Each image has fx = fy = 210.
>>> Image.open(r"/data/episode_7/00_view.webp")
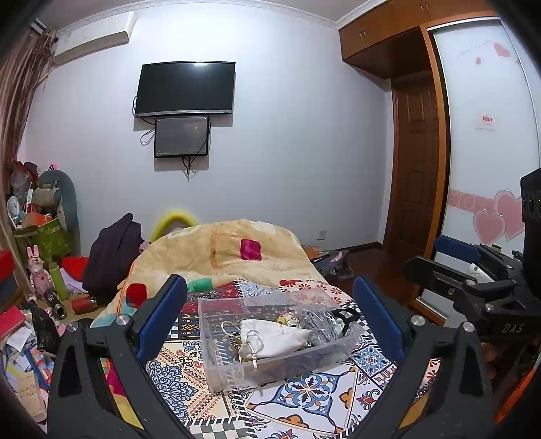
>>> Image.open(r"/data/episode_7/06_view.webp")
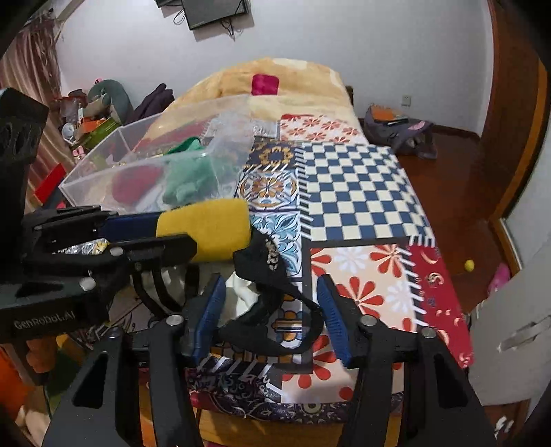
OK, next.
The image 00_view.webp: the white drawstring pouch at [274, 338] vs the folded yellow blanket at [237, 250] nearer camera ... The white drawstring pouch.
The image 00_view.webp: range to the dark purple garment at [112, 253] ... 64 cm.
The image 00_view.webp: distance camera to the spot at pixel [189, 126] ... 127 cm.
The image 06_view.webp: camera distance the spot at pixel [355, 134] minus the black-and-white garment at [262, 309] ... 25 cm.
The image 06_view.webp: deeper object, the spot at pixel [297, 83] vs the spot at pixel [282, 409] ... The spot at pixel [297, 83].
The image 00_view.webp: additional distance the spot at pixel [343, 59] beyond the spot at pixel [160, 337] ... 147 cm.
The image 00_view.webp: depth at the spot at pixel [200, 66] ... 115 cm.
